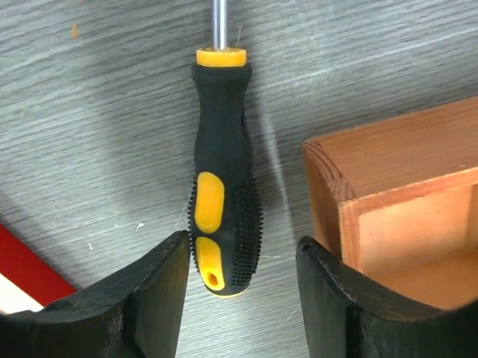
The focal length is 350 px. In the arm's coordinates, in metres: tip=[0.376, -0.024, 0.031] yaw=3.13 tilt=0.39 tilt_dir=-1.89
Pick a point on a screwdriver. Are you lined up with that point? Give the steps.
Screwdriver: pixel (225, 209)
Going straight down, the gripper lands at: (241, 242)
Gap right in the picture ≈ -0.006 m
Gap up in the picture ≈ 0.022 m
Picture right, in the arm's axes = (cos(yaw), sin(yaw)) = (cos(3.13), sin(3.13)) = (-1.000, 0.012)
Picture up, in the arm's axes = (-sin(yaw), cos(yaw)) = (-0.012, -1.000)
Move = gap right * picture right + gap up * picture up = -0.006 * (-1.000, 0.012) + 0.022 * (-0.012, -1.000) = (0.006, -0.022) m
Goal = tip + move = (0.376, -0.024) + (0.006, -0.022) = (0.382, -0.046) m
Distance to move = sqrt(0.006^2 + (-0.022)^2) = 0.023 m
Lined up (within 0.02 m)? 0.023 >= 0.02, so no
